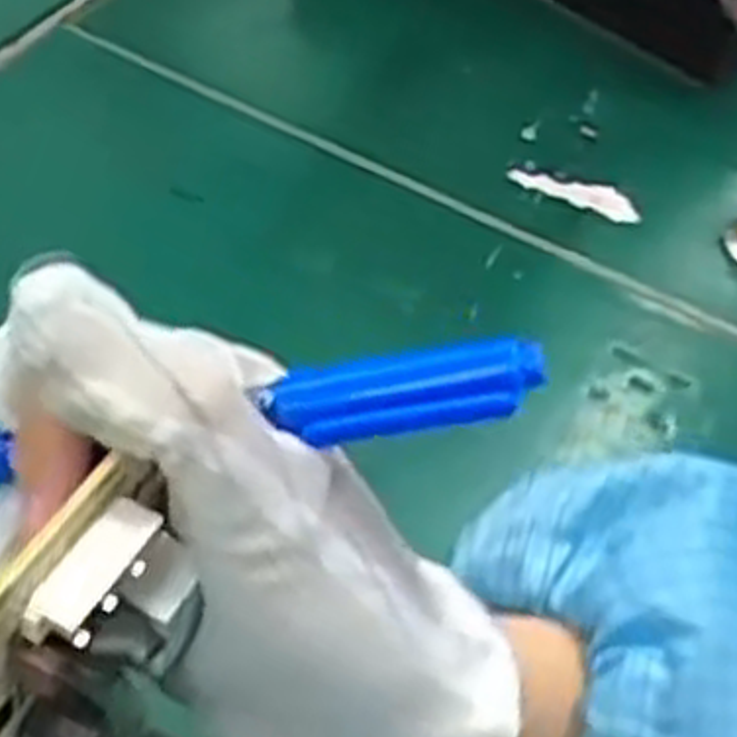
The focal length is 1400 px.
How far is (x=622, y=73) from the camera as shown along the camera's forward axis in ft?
1.789

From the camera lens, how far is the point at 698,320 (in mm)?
468

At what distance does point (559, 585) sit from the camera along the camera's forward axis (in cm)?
30.0

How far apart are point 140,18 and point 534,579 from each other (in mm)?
375

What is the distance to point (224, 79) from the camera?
0.602m

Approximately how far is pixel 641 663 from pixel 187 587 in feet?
0.292

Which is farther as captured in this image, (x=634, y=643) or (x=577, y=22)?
(x=577, y=22)

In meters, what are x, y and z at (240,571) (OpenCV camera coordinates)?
(-0.022, 0.034, 0.236)

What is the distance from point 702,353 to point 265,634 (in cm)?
24.8

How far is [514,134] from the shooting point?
522mm

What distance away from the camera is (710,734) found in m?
0.266

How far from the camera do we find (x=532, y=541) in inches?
12.08

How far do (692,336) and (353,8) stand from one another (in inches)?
8.85

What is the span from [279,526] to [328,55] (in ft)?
1.301

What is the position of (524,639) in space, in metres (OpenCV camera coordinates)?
(0.031, 0.054, 0.290)

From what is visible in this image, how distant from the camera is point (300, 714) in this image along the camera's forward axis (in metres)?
0.260

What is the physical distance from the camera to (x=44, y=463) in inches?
9.22

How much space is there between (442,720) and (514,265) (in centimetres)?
23.2

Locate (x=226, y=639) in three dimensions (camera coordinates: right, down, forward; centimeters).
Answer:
(-2.6, 4.8, 25.1)
